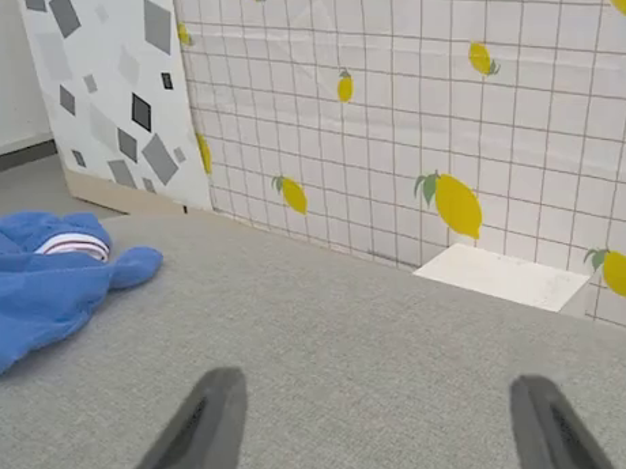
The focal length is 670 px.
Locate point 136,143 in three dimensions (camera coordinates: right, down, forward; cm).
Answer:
(-37.8, -19.3, 152.8)

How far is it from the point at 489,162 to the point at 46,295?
2.292 ft

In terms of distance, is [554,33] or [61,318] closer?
[61,318]

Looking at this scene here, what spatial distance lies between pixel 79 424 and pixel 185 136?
3.633 feet

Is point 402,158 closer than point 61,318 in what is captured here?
No

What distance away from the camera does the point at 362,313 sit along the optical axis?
0.44 m

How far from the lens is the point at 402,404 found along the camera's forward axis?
1.124ft

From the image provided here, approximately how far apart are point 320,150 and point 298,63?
0.14m

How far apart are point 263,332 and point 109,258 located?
0.20m

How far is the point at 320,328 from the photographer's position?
42.6 centimetres

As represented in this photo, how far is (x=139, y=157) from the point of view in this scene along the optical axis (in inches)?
60.84

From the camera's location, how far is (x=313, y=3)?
42.51 inches

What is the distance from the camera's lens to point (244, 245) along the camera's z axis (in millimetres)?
583

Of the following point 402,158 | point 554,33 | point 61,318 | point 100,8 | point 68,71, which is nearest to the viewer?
point 61,318

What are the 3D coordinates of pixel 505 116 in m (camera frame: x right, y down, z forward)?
(0.265, -0.159, 0.932)

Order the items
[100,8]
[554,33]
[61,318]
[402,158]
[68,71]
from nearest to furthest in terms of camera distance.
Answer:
[61,318] < [554,33] < [402,158] < [100,8] < [68,71]

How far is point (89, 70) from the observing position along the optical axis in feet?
5.07

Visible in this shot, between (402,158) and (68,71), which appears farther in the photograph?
(68,71)

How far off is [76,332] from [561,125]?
681 mm

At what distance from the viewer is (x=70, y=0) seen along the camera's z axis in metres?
1.50

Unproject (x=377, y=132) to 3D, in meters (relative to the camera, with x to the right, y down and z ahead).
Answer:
(0.105, -0.157, 1.085)

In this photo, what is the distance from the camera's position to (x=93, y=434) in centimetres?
34.5

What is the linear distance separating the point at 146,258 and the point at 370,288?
17.3cm
